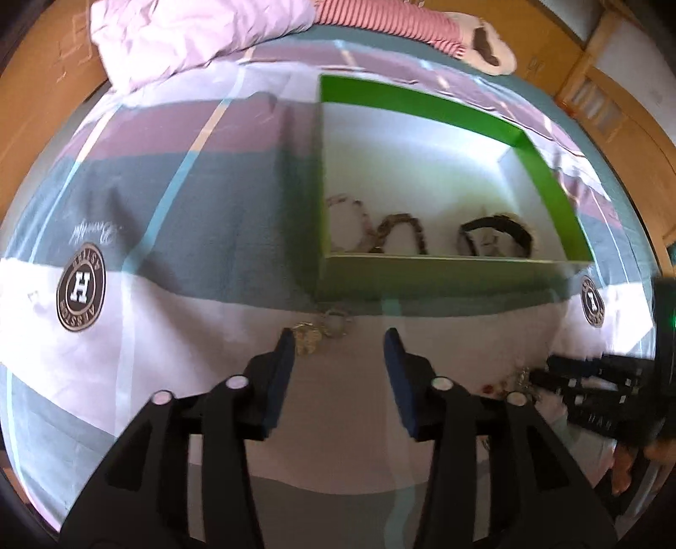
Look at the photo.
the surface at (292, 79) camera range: 321 millimeters
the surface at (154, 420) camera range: 53 millimeters
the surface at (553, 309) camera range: 213 millimeters
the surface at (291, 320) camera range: 176 millimeters
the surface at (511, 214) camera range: 227 millimeters
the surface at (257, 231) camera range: 201 millimeters
